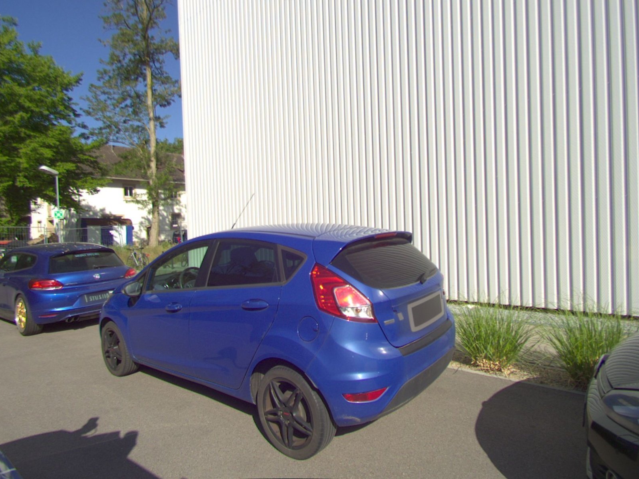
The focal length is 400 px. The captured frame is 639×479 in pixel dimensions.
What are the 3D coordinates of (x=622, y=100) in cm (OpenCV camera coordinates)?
(373, -167, 520)

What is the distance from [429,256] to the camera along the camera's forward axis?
9.15 feet

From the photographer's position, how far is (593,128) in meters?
5.34

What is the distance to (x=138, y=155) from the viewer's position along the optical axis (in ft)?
90.4

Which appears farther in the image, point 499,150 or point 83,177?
point 83,177

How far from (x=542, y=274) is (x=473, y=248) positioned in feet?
3.24

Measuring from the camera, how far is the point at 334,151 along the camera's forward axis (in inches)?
308

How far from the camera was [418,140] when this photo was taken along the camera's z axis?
6.82 metres

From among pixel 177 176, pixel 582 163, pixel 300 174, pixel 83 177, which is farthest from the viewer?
pixel 177 176

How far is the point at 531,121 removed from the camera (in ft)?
19.1

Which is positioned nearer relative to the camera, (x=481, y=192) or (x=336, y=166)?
(x=481, y=192)

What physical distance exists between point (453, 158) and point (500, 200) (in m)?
0.96

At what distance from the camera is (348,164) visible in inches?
302

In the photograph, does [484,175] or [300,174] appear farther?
[300,174]

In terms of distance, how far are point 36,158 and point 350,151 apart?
2465 cm

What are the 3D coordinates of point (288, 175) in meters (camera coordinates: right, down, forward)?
(-0.70, -1.37, 8.69)

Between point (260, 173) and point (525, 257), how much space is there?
569cm

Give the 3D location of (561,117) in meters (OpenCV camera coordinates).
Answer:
(3.22, -1.58, 5.55)

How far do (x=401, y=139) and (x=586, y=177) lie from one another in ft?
8.92

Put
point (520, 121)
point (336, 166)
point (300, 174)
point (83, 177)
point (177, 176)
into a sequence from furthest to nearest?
1. point (177, 176)
2. point (83, 177)
3. point (300, 174)
4. point (336, 166)
5. point (520, 121)

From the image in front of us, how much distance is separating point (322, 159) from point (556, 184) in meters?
4.09

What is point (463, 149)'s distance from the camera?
637cm

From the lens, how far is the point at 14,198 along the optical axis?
896 inches
